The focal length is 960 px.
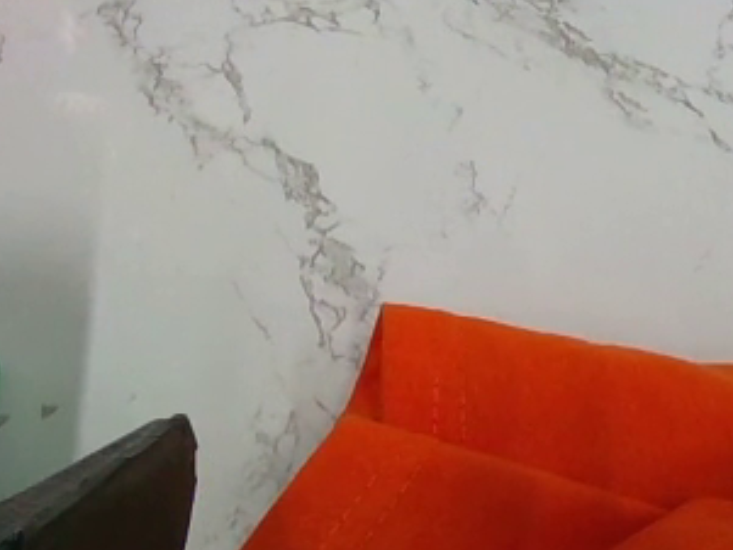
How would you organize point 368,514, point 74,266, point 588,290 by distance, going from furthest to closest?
point 74,266 > point 588,290 > point 368,514

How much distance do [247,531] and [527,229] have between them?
106 mm

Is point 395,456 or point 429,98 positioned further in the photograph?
point 429,98

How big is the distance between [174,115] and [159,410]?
96 mm

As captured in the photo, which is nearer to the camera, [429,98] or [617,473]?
[617,473]

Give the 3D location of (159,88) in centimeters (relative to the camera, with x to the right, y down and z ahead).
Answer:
(-6.2, -5.6, 30.1)

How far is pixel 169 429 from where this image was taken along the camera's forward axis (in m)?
0.142

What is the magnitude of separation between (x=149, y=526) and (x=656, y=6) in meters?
0.234

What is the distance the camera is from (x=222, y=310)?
255mm

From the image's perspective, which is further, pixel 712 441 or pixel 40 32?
pixel 40 32

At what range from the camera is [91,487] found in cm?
11.5

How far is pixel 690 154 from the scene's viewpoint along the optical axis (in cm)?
26.1

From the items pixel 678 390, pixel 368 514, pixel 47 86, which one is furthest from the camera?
pixel 47 86

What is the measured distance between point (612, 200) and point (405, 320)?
0.259 feet

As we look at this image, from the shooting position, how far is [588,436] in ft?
0.649

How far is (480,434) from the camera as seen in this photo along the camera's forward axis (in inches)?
7.82

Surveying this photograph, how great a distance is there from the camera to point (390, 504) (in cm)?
18.2

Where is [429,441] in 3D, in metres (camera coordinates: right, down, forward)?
(0.013, 0.033, 0.189)

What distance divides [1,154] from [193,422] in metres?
0.111

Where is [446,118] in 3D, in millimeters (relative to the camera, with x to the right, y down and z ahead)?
(24, -45, 280)

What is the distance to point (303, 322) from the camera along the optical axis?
9.81 inches

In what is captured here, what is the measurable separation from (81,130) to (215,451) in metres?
0.116

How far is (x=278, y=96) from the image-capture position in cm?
29.3
